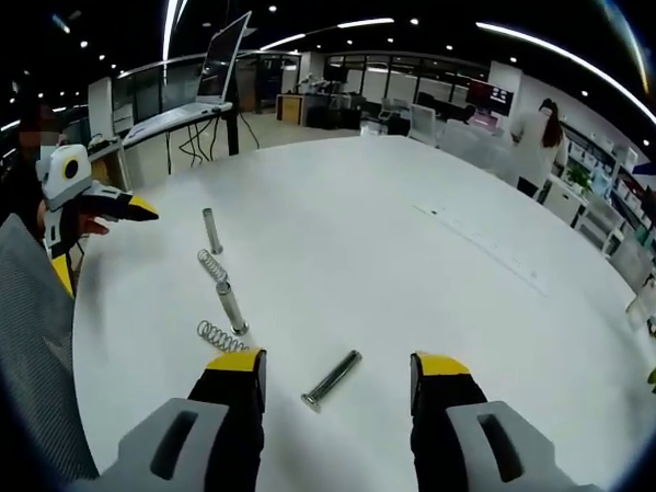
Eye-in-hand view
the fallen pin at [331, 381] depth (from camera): 6.0 in.
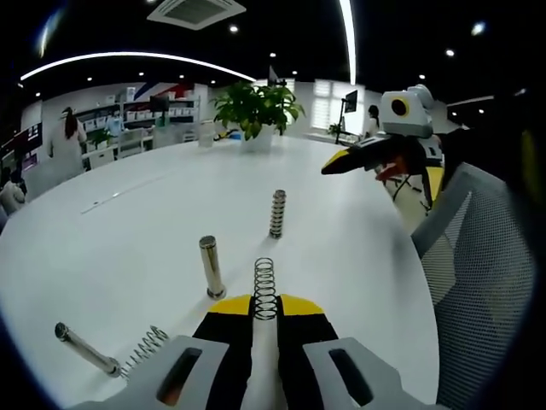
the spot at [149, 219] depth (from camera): 9.2 in.
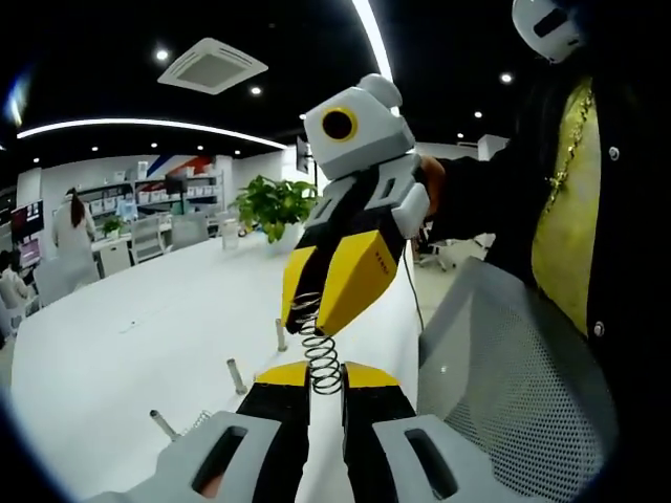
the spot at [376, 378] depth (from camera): 3.3 in.
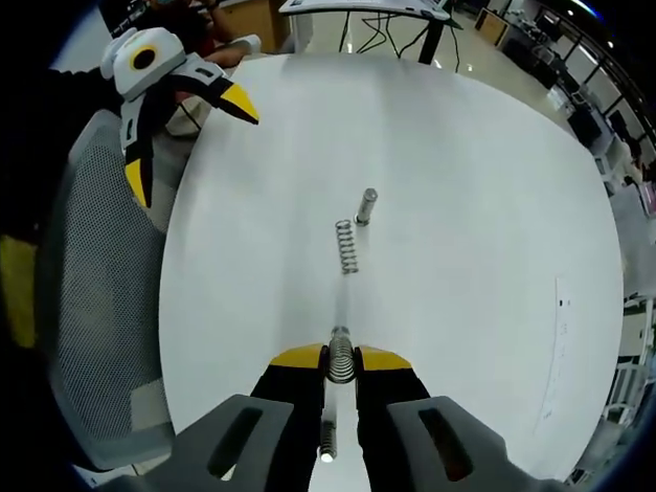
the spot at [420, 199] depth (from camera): 9.3 in.
